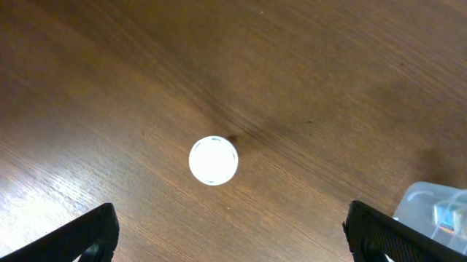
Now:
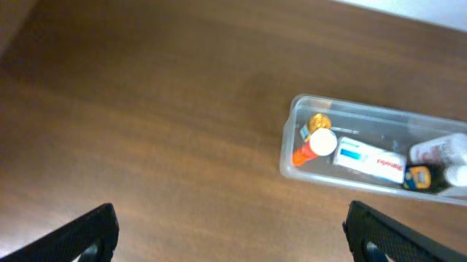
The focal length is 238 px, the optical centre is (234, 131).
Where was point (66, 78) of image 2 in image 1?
[100, 15]
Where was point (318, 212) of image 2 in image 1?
out of view
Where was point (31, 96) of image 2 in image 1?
[52, 32]
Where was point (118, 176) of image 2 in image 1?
[148, 185]
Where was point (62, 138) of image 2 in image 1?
[85, 108]
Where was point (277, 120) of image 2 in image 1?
[400, 171]
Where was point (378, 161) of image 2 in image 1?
out of view
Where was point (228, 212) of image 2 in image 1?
out of view
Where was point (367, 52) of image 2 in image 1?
out of view
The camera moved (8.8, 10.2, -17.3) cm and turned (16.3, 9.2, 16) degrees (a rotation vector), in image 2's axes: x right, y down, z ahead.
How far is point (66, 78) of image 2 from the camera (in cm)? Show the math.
In image 1: (100, 15)
Lens distortion: small
With the camera's turn undone = (100, 15) rotated by (-16.3, -9.2, -16) degrees = (38, 128)
Shift in y = 128 − 78 = 50 px
Pixels from centre = 128 − 131 = -3 px
Depth = (focal length × move down − pixels from centre × move ahead) ÷ shift = (238 × 10.2 − (-3) × (-17.3)) ÷ 50 = (2427.6 − 51.9) ÷ 50 = 2375.7 ÷ 50 = 47.5 cm
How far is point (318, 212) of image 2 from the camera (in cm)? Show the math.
In image 1: out of view, so can't triangulate
Depth by eye ≈ 42.3 cm
